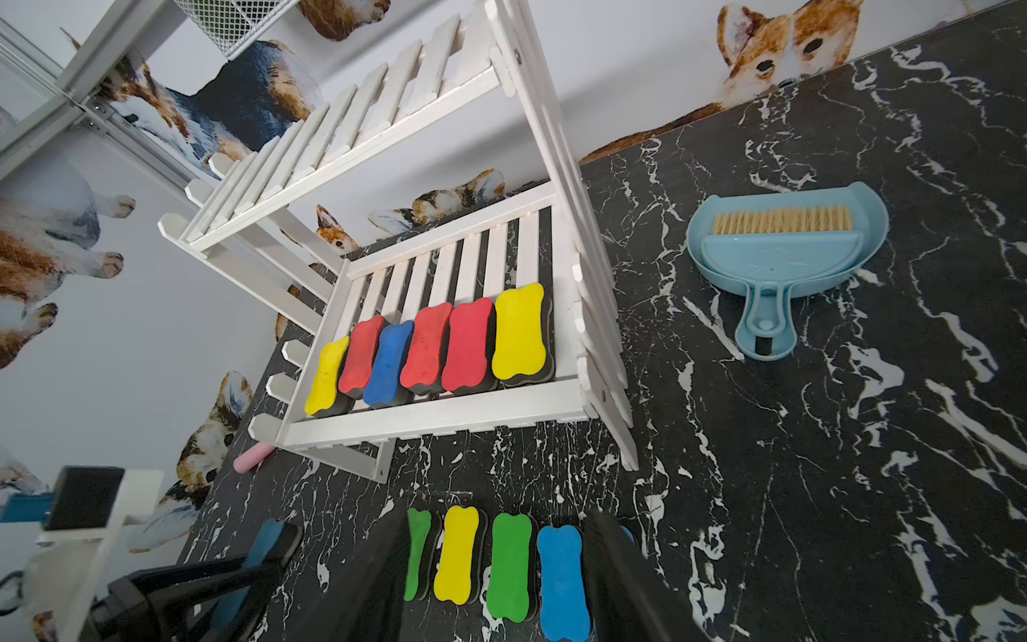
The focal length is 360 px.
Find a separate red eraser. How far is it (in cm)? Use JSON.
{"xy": [361, 351], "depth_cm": 32.1}
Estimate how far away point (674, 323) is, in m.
0.358
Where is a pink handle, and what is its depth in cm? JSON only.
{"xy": [251, 453], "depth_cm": 55.1}
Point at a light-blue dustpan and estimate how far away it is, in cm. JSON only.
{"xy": [772, 268], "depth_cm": 31.9}
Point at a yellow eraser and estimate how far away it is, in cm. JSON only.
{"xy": [326, 382], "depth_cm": 32.4}
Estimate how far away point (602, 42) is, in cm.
45.7
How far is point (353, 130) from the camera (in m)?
0.219
